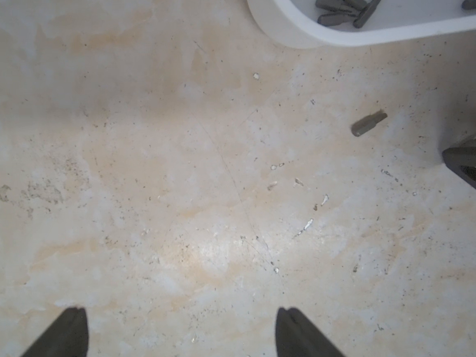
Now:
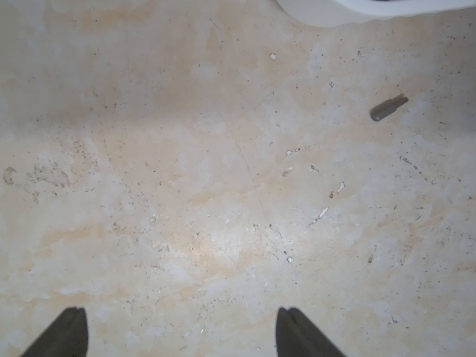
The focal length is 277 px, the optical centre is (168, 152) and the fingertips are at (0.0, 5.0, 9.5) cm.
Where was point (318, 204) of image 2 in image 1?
[303, 216]
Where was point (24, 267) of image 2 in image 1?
[20, 280]
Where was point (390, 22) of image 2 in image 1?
[364, 46]
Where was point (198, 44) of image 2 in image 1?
[183, 65]
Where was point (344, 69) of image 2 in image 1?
[325, 87]
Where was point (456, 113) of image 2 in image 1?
[435, 127]
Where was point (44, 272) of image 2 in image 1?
[39, 285]
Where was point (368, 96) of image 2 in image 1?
[348, 112]
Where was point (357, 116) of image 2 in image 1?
[338, 131]
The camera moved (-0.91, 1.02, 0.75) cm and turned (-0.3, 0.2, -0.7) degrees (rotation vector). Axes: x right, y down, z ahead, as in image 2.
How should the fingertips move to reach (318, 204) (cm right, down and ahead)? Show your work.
In image 1: (303, 216)
Lens distortion: small
With the camera's turn undone = (303, 216) rotated by (0.3, -0.2, 0.7) degrees = (301, 216)
Disparity in x = 301 - 318 = -17 px
Pixels from centre = 301 - 168 = 133 px
Depth = (focal length * move right - pixels from centre * move ahead) / disparity = (277 * (-0.91) - 133 * 0.75) / (-17) = (-252.07 - 99.75) / (-17) = -351.82 / (-17) = 20.7 cm
Right of the camera ≈ 11.2 cm
Down from the camera ≈ 3.6 cm
From the fingertips = (right, down, depth) - fingertips = (11.2, 3.6, 20.7) - (0.0, 5.0, 9.5) = (11.2, -1.4, 11.2) cm
Would closing now pinch that exact spot? no
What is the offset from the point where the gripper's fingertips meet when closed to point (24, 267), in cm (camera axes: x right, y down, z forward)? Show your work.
In image 1: (20, 280)
Lens distortion: small, but non-square pixels can throw off triangulation
Depth ≈ 21.1 cm
Right of the camera ≈ -11.0 cm
Down from the camera ≈ 8.2 cm
From the fingertips = (right, down, depth) - fingertips = (-11.0, 8.2, 21.1) - (0.0, 5.0, 9.5) = (-11.0, 3.2, 11.6) cm
Would closing now pinch that exact spot? no
